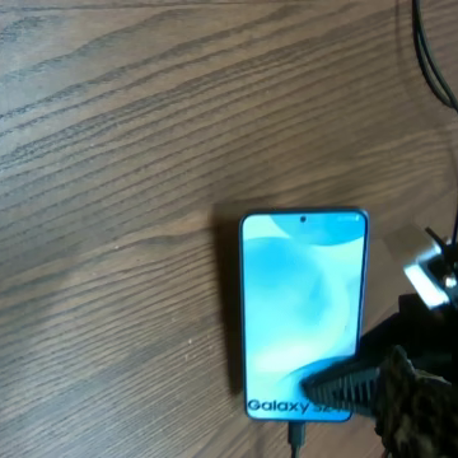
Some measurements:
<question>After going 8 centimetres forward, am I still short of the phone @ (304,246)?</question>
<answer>Yes</answer>
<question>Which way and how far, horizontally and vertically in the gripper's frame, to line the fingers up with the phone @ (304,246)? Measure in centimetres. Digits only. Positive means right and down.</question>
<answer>7, 5</answer>
